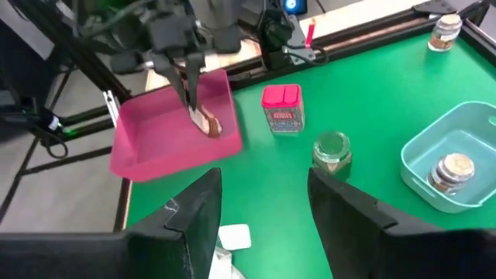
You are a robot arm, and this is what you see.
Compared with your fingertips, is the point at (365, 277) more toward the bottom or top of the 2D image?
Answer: bottom
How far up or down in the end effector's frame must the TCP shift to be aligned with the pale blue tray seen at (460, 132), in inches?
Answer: down by 2.9 inches
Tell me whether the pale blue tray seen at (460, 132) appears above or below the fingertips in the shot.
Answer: above
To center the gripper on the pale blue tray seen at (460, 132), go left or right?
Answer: right
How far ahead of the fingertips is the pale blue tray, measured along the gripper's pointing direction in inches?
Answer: about 10.7 inches
